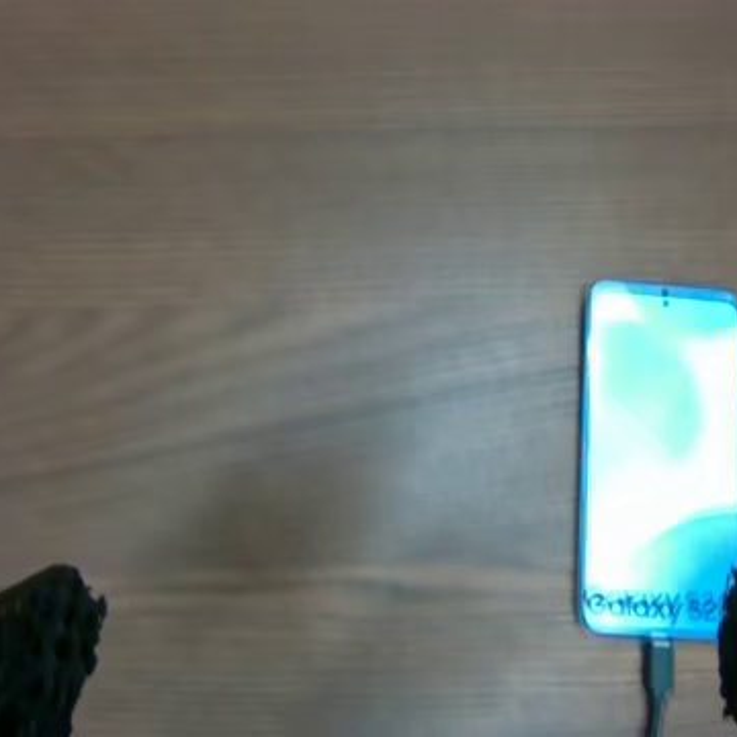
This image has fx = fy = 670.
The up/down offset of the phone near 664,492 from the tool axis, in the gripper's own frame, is 4.3 inches down.
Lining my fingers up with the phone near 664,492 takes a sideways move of 4.4 inches to the right.
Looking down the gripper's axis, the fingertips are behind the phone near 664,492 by 6.8 inches.
